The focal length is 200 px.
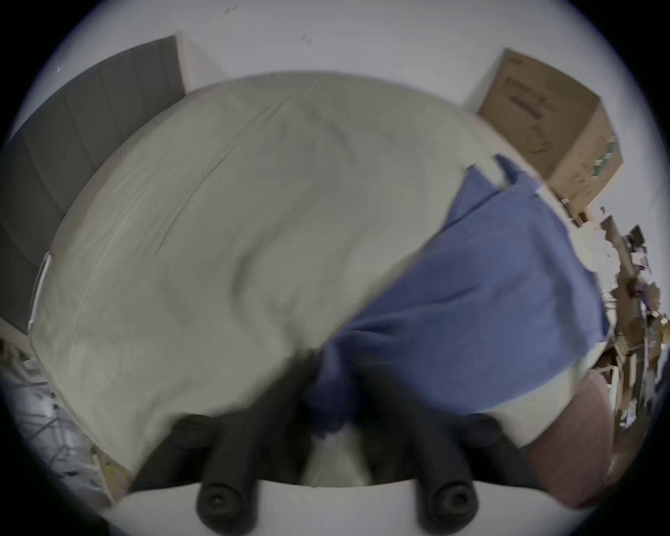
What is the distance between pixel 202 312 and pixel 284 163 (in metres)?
0.170

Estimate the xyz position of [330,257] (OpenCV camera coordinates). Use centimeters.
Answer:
(-0.4, -0.8, 14.6)

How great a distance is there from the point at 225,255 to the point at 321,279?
0.077 m

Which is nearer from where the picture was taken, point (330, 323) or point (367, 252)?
point (330, 323)

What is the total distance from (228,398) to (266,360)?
0.037m

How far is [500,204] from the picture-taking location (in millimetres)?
214

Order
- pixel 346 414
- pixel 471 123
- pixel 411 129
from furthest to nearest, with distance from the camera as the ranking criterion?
pixel 471 123 > pixel 411 129 > pixel 346 414

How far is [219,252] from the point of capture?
0.140 meters

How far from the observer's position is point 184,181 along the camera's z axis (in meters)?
0.177

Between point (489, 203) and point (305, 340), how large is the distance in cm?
28.4

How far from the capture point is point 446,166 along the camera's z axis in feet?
0.759

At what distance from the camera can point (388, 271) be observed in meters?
0.149

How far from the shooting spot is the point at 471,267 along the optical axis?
171mm

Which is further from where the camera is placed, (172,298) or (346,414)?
(172,298)

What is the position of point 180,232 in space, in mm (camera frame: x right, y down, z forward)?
(-141, -34, 145)

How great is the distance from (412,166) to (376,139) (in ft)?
0.241

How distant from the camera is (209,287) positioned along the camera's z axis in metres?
0.126

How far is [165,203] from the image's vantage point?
16.0 cm

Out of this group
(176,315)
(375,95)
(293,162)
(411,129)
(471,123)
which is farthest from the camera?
(471,123)

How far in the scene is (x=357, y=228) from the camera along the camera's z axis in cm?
16.0

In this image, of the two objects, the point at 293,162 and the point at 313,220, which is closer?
the point at 313,220

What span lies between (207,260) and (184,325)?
0.172 ft

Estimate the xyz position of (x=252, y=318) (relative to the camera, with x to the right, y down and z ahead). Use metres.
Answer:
(-0.054, 0.033, 0.121)
